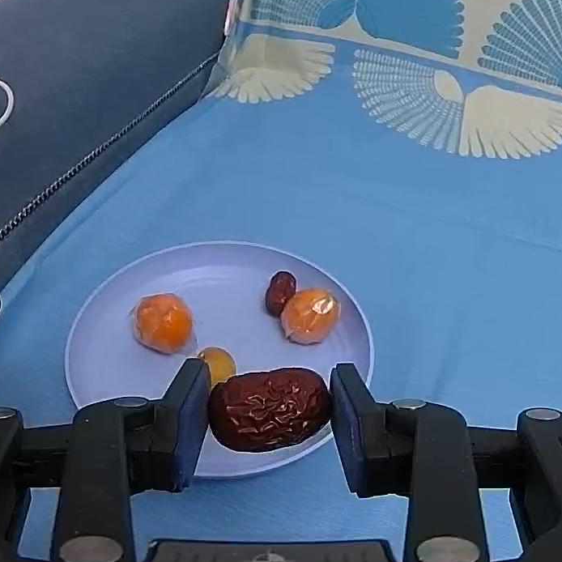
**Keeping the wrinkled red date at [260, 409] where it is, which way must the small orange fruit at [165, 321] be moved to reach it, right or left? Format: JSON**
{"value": "right"}

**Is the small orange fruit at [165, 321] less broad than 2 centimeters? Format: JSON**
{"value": false}

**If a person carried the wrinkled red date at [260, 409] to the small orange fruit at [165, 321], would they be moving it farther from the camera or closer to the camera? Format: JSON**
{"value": "farther"}

